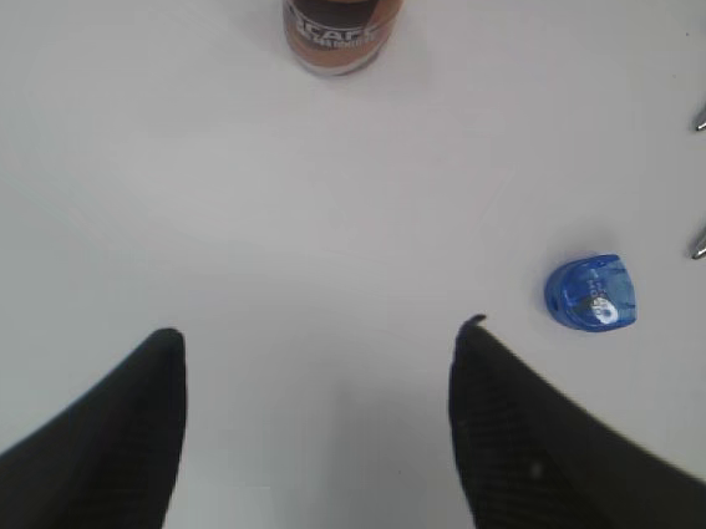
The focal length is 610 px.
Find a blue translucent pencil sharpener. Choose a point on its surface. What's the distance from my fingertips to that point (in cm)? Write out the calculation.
Where the fingertips would meet: pixel (320, 371), depth ~ 12.0 cm
Blue translucent pencil sharpener: pixel (590, 291), depth ~ 30.5 cm
Forward = object depth - fingertip depth = 30.5 - 12.0 = 18.5 cm
Right of the fingertips ~ 13.7 cm
Down from the fingertips ~ 0.9 cm
Straight-line distance = sqrt(forward**2 + right**2 + down**2) = sqrt(18.5**2 + 13.7**2 + 0.9**2) = 23.0 cm
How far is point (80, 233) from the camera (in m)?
0.326
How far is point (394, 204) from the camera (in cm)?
32.9
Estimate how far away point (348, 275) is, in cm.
32.5
